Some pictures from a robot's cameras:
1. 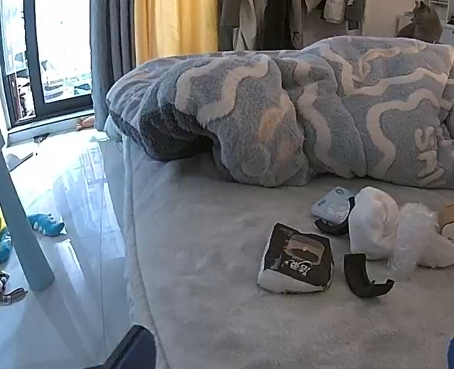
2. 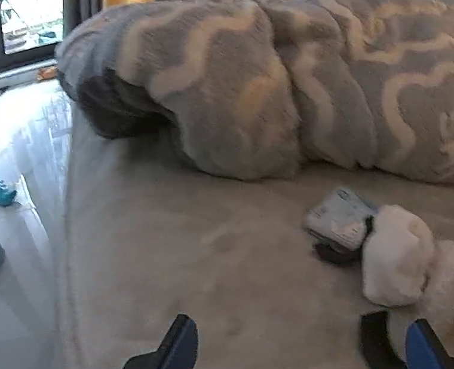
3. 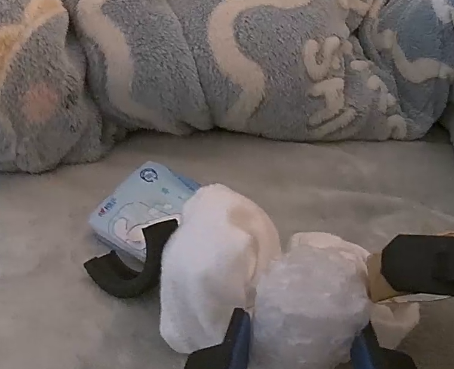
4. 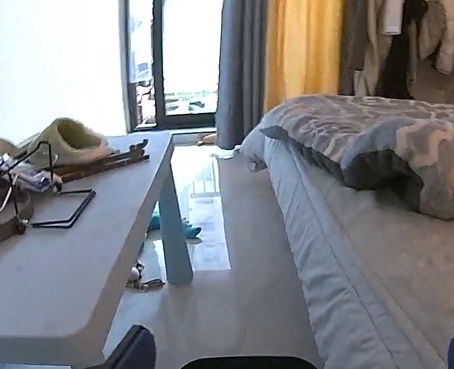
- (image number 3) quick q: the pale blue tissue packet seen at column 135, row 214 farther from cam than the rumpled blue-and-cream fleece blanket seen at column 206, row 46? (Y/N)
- N
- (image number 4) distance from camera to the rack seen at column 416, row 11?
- Its depth is about 1709 mm.
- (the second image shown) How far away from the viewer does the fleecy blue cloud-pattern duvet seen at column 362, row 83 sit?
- Roughly 327 mm from the viewpoint.
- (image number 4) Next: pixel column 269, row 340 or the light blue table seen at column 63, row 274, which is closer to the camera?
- The light blue table seen at column 63, row 274 is closer.
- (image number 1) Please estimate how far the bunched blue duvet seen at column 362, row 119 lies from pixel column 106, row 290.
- Around 780 mm.
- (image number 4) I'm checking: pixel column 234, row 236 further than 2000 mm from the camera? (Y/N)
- N
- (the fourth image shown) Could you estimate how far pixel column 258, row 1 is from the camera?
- 1862 mm from the camera.
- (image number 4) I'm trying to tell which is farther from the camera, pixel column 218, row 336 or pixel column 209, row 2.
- Pixel column 209, row 2 is the more distant one.
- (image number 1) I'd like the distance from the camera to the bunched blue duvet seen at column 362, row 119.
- It's 439 mm away.
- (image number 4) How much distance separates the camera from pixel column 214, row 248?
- Its depth is about 1278 mm.
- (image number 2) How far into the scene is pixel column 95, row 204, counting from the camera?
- Approximately 317 mm.
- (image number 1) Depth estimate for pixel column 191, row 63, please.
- That's 422 mm.
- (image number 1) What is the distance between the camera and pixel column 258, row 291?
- Roughly 285 mm from the viewpoint.
